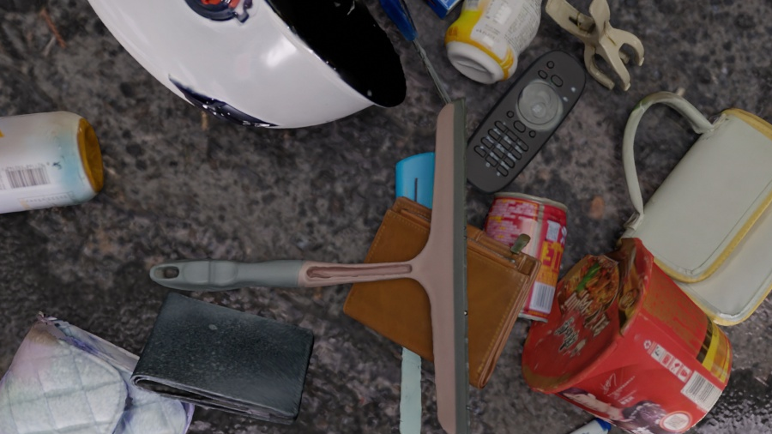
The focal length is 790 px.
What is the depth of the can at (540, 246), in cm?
62.6
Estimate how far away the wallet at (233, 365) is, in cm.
58.8
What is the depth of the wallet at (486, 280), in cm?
59.7
